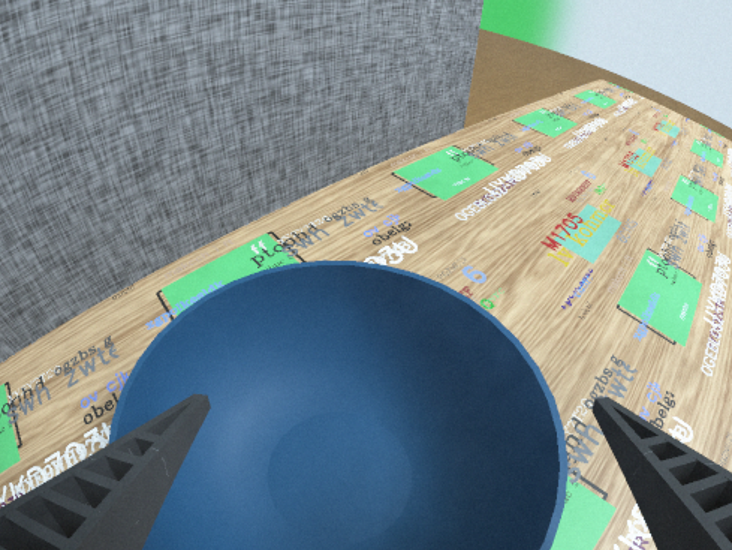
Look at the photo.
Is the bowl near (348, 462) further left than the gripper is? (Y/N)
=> Y
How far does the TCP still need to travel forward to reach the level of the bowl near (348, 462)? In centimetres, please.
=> 4.4 cm
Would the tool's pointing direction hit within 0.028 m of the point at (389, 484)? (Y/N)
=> N
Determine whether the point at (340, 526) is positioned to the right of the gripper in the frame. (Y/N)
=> N
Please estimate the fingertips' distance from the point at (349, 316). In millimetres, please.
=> 92 mm
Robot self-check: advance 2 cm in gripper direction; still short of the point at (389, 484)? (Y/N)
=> Y
